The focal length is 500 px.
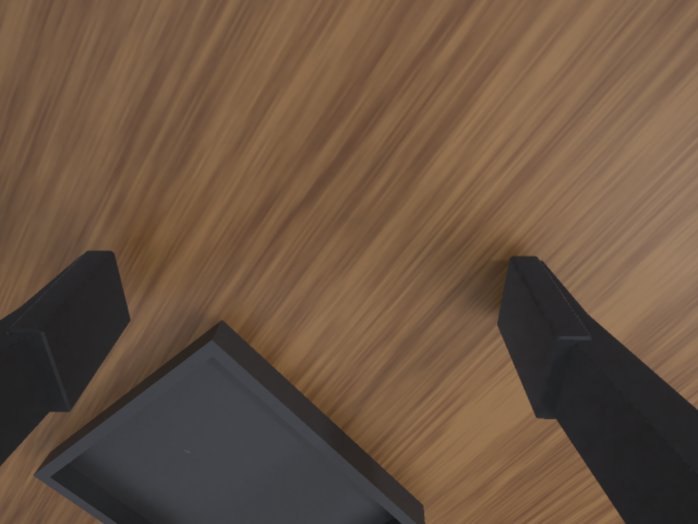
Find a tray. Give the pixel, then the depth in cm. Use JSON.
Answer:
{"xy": [223, 451], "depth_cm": 17.0}

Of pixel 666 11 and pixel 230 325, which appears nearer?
pixel 666 11

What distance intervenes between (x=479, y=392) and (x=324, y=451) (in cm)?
5.2

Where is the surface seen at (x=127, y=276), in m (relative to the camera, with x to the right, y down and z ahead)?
(-0.064, 0.004, 0.145)

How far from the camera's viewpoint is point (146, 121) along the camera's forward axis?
0.12m

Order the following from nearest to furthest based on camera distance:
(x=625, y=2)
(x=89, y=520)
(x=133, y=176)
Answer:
1. (x=625, y=2)
2. (x=133, y=176)
3. (x=89, y=520)

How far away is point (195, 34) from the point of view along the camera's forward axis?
11.6 centimetres

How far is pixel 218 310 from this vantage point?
149 millimetres

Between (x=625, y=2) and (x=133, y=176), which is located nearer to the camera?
(x=625, y=2)

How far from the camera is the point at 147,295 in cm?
14.8

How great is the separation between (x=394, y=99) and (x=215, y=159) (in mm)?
48

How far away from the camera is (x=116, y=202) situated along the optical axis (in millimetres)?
135

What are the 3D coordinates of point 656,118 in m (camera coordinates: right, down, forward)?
(0.073, -0.034, 0.119)

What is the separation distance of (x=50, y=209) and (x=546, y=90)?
13.2 cm

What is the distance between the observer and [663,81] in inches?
4.52

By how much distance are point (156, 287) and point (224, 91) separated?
6.1 cm

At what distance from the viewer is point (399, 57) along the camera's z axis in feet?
0.38

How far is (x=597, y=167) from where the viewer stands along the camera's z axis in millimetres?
124
